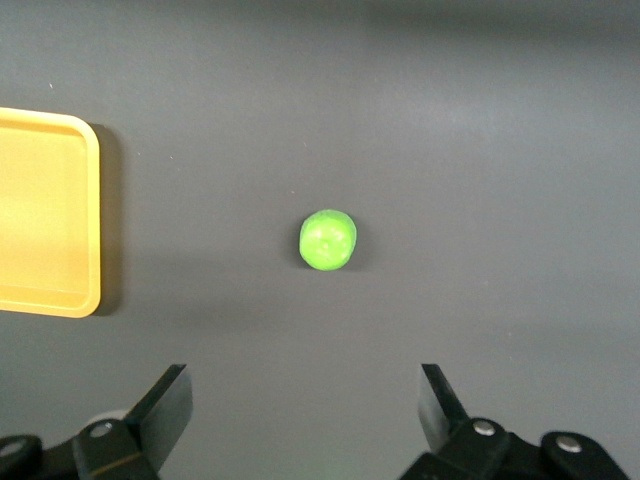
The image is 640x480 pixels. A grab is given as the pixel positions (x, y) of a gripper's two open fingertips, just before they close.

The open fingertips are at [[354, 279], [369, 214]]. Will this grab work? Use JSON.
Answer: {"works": false, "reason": "misses"}

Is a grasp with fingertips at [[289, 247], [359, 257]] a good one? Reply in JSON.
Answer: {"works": true}

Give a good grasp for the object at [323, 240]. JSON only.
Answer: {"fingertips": [[292, 238], [362, 239]]}

